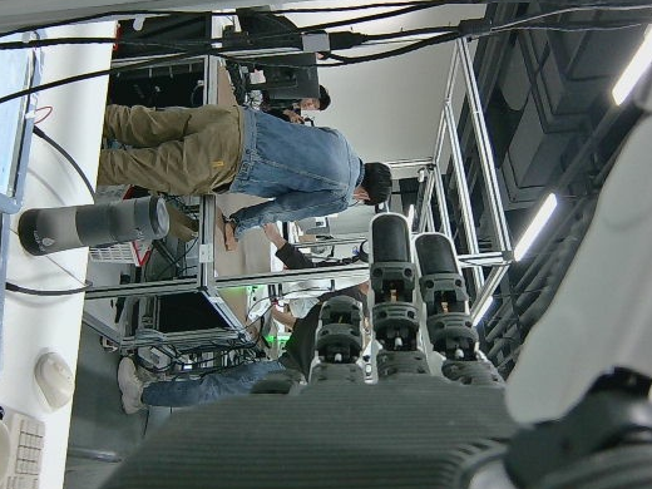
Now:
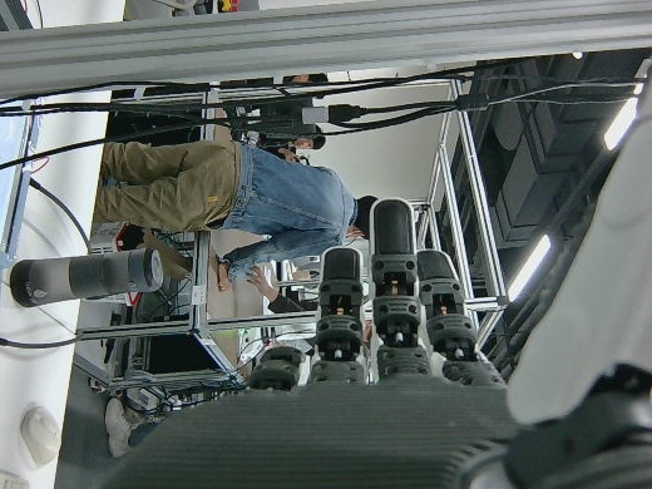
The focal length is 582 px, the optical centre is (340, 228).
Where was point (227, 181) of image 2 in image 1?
[232, 145]
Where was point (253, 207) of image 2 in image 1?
[258, 171]
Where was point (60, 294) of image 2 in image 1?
[68, 241]
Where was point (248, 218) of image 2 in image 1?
[254, 182]
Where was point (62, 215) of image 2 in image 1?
[66, 165]
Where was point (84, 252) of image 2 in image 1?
[90, 201]
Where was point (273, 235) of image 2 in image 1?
[279, 196]
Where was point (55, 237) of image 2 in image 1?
[61, 188]
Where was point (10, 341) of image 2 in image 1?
[21, 287]
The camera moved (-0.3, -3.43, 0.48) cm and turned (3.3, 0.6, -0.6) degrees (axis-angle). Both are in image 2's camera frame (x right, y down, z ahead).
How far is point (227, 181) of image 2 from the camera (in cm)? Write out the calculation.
Match in image 1: (232, 145)
Lens distortion: small
With the camera's turn undone = (232, 145) rotated by (-3.3, -0.6, 0.6) degrees = (227, 178)
Shift in y = 178 − 181 = -3 px, too small to triangulate
Estimated depth ≈ 229.8 cm
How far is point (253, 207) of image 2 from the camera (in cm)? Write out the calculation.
Match in image 1: (258, 171)
Lens distortion: small
With the camera's turn undone = (258, 171) rotated by (-3.3, -0.6, 0.6) degrees = (253, 204)
Shift in y = 204 − 207 = -3 px, too small to triangulate
Estimated depth ≈ 235.4 cm
